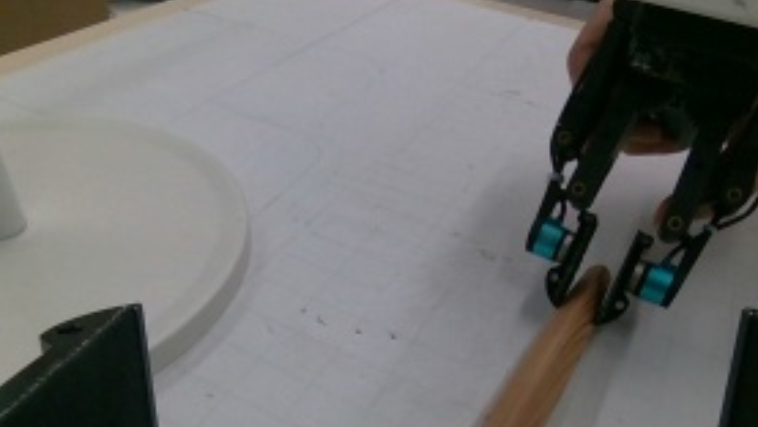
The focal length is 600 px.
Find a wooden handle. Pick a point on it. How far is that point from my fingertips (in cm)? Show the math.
Where the fingertips would meet: pixel (428, 338), depth ≈ 11.4 cm
Wooden handle: pixel (529, 395), depth ≈ 21.0 cm
Forward = object depth − fingertip depth = 21.0 − 11.4 = 9.6 cm
Right of the fingertips ≈ 4.4 cm
Down from the fingertips ≈ 2.7 cm
Straight-line distance = √(forward² + right² + down²) = √(9.6² + 4.4² + 2.7²) = 10.9 cm
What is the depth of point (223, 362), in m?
0.227
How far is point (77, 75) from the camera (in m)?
0.402
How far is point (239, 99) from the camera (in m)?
0.394
